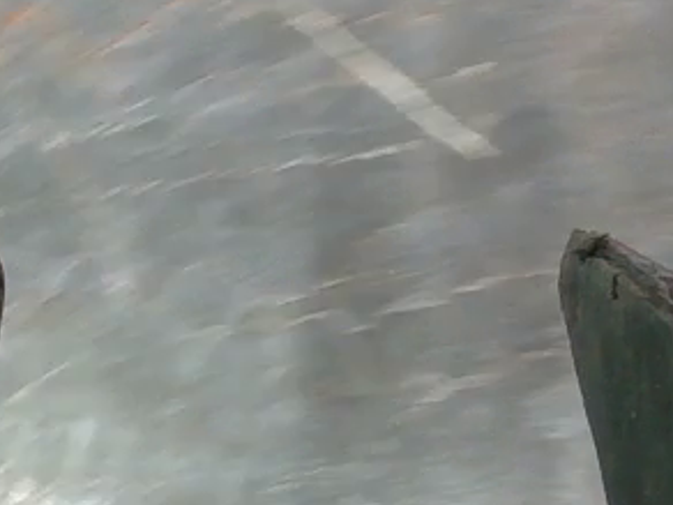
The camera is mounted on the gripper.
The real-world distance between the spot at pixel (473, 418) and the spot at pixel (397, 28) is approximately 0.106 m.
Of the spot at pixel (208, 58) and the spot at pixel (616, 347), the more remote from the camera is the spot at pixel (208, 58).
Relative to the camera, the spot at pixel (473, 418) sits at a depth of 0.259 m.
